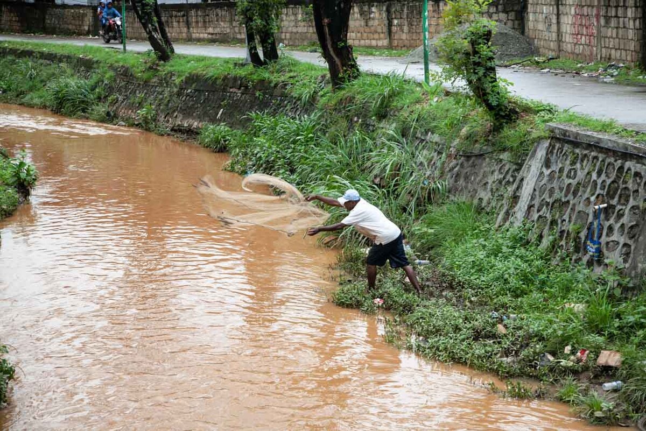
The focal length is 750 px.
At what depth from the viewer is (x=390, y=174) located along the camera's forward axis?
1064 centimetres

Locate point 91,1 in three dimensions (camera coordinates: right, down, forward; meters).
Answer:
(-11.31, -10.43, 36.56)

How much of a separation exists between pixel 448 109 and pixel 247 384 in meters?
5.81

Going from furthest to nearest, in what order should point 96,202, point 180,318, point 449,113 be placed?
point 96,202 → point 449,113 → point 180,318

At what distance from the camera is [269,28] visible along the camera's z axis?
55.3ft

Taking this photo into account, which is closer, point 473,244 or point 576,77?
point 473,244

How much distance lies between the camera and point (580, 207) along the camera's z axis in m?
7.57

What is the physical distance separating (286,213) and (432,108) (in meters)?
2.98

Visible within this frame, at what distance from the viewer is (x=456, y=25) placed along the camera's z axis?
930 cm

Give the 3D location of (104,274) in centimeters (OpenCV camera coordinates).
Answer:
(-261, 70, 894)

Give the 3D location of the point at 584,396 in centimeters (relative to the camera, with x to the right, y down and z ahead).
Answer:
(202, 140, 577)

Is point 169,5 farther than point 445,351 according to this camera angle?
Yes

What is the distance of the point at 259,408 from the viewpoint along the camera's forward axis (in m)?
5.84

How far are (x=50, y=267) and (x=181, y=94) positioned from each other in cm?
1062

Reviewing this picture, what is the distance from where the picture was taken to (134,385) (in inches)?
244

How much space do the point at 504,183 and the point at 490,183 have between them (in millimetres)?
222

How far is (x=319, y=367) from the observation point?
260 inches

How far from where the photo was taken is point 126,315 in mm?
7660

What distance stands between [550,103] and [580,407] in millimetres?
5886

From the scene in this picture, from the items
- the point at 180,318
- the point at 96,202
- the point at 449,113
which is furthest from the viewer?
the point at 96,202

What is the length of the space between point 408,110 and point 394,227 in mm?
3814

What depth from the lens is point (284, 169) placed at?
43.2 feet

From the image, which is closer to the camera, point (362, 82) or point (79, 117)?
point (362, 82)
